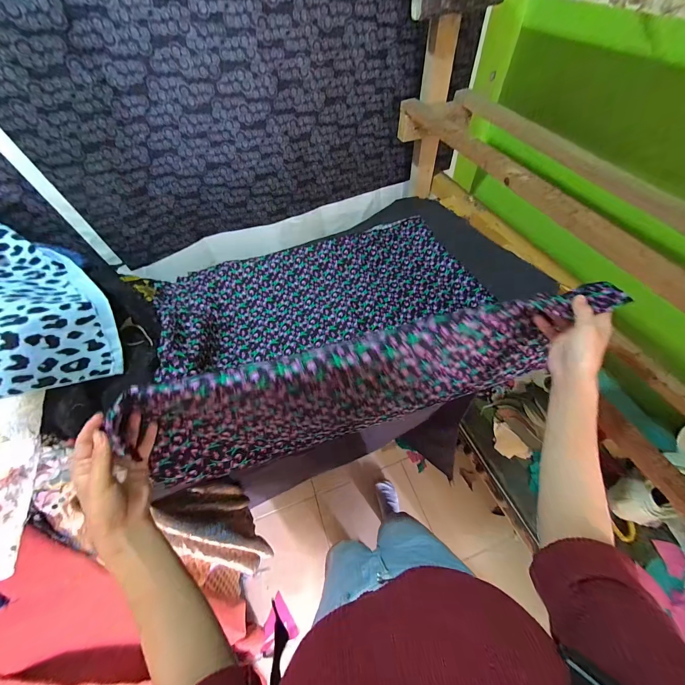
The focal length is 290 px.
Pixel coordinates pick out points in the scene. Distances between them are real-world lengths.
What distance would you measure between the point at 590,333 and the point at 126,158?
36.19 inches

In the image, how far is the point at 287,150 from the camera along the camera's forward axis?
73.1 cm

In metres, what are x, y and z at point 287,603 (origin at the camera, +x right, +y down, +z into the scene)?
(-0.195, 0.929, 1.023)

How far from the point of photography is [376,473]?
46.95 inches

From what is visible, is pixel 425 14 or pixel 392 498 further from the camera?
pixel 392 498

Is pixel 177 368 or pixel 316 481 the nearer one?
pixel 177 368

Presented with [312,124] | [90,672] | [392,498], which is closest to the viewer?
[90,672]

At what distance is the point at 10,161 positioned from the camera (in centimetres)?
54.2

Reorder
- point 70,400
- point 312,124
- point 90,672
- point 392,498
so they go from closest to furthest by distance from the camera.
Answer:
point 70,400 → point 90,672 → point 312,124 → point 392,498

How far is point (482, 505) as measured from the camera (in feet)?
3.682

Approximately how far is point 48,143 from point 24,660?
0.842m

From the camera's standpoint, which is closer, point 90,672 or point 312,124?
point 90,672

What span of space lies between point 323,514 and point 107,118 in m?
1.349

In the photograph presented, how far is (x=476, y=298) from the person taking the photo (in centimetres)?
61.5

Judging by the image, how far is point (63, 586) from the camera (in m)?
0.437

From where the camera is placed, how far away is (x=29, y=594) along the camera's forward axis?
0.403 m

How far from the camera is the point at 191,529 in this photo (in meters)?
0.540

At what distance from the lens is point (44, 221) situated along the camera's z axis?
627 millimetres

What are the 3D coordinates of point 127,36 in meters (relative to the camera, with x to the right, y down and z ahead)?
(-0.382, -0.544, 0.512)

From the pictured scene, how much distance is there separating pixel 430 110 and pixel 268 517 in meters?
1.441

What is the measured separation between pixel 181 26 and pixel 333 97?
0.321 metres

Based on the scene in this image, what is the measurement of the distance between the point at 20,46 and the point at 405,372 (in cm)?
80.2

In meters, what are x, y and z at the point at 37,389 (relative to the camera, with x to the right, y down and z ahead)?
(-0.407, 0.063, 0.384)
